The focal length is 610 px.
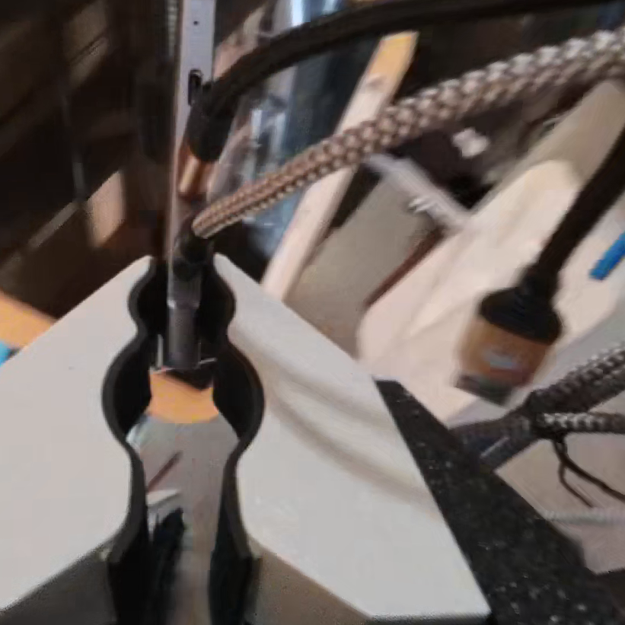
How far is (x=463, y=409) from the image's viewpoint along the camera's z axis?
1.548ft

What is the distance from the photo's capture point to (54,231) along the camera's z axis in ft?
1.351

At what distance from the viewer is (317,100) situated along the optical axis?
438 mm

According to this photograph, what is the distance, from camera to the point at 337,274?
0.743 metres

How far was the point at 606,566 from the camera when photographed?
1.140 feet

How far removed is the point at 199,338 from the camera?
0.131 m

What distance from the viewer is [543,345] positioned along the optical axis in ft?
0.524

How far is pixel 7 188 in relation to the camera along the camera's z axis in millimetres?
406
